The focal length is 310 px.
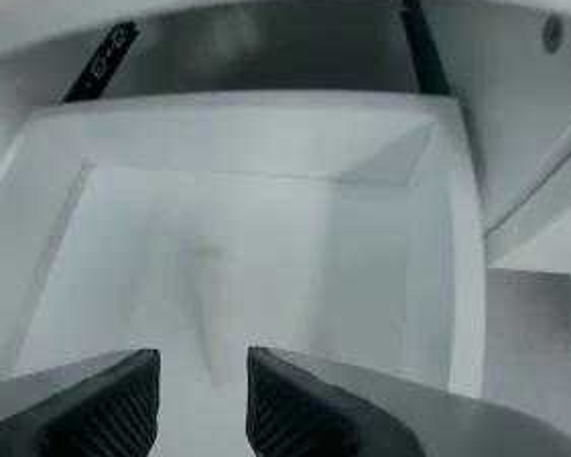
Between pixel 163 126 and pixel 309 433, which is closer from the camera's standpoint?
pixel 309 433

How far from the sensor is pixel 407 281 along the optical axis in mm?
211

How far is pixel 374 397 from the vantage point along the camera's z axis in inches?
3.03

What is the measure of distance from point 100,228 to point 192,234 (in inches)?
3.59

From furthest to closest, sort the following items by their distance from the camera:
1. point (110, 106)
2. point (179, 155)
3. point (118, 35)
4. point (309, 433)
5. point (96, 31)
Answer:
point (118, 35)
point (96, 31)
point (179, 155)
point (110, 106)
point (309, 433)

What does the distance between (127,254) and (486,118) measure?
0.875ft

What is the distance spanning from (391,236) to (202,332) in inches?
5.88

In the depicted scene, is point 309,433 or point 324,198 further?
point 324,198

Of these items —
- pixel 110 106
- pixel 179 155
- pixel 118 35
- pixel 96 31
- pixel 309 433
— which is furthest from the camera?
pixel 118 35

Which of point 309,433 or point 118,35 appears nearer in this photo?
point 309,433

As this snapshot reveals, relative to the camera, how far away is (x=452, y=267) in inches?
5.51

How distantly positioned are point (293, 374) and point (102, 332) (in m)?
0.191

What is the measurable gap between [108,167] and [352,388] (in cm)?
28.2

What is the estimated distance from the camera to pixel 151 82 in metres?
0.326

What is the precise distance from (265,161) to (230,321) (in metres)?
0.118

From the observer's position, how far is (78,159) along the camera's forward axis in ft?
0.825

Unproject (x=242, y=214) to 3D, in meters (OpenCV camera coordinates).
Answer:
(-0.033, -0.011, 0.236)

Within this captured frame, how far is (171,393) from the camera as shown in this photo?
0.641 ft

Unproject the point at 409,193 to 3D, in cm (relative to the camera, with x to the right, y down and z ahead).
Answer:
(9.0, -2.4, 22.3)

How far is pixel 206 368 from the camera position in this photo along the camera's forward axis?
200 mm

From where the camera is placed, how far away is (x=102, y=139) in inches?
8.65

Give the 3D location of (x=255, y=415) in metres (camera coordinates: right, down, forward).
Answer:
(-0.008, 0.069, 0.105)

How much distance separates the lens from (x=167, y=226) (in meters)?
0.237
